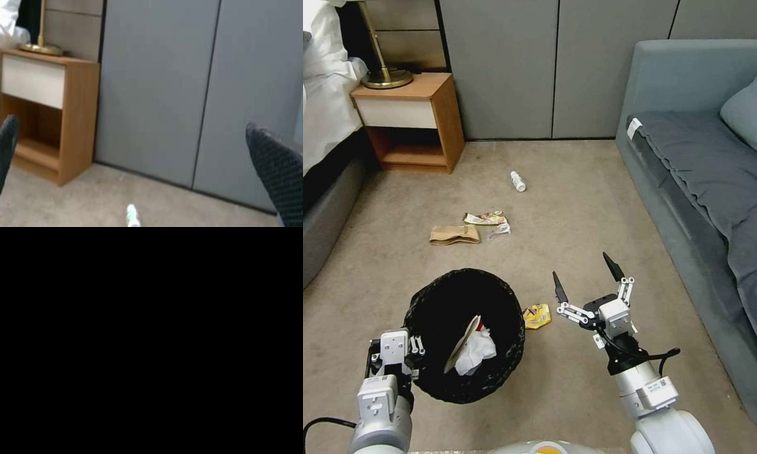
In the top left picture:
Comparing how far the spot at pixel (122, 38) and the small white bottle at (132, 220) are from the camera, the farther is the spot at pixel (122, 38).
The spot at pixel (294, 3) lies at roughly 1.2 m from the camera.
The distance from the camera to the spot at pixel (74, 6) is 1.4 m.
Measured from the camera, the spot at pixel (1, 0) is 1.2 m away.
Measured in 3D, the distance from the small white bottle at (132, 220) to the spot at pixel (227, 196) is 0.6 m.
The image puts the spot at pixel (4, 102) at a depth of 1.2 m.
